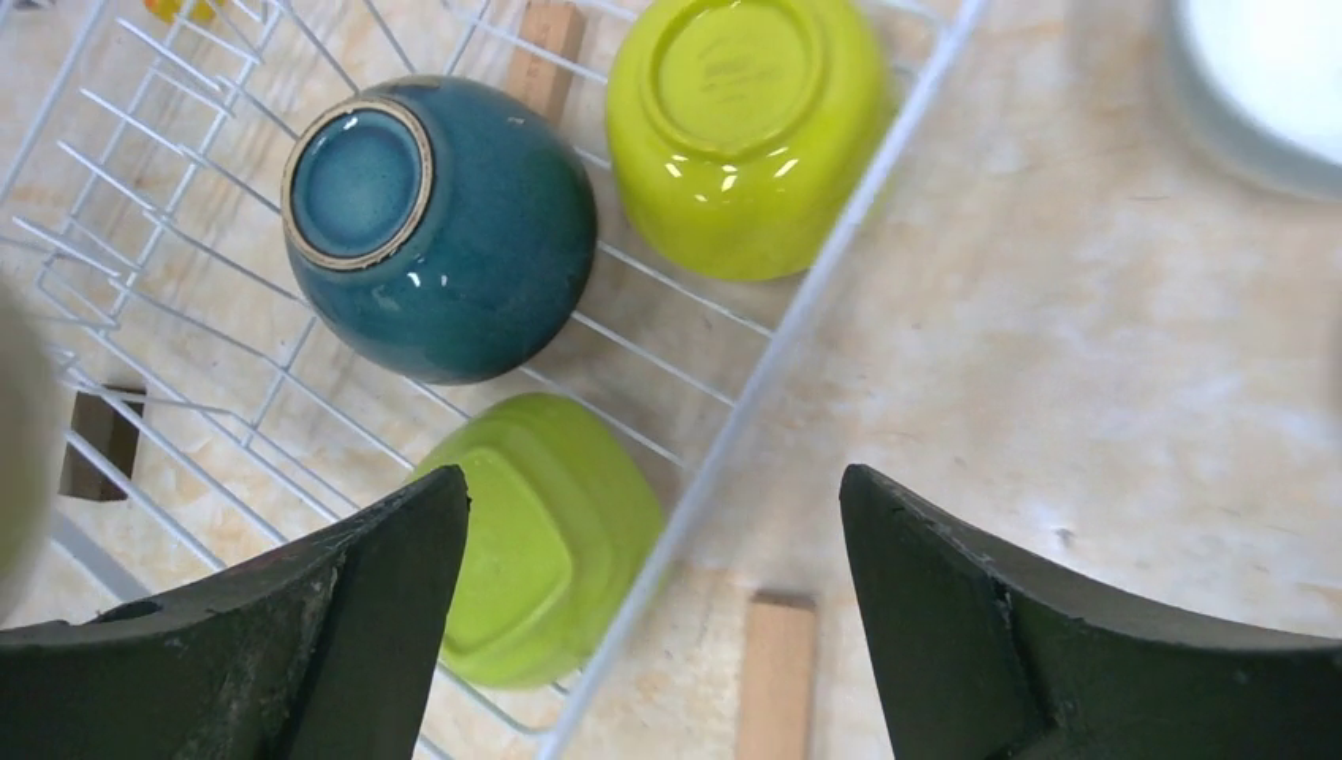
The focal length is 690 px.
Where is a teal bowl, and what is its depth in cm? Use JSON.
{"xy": [435, 190], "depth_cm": 21.9}
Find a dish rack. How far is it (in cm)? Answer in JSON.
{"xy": [160, 110], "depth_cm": 38.5}
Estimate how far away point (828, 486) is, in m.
0.270
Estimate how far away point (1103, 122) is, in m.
0.257
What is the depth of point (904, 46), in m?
0.280
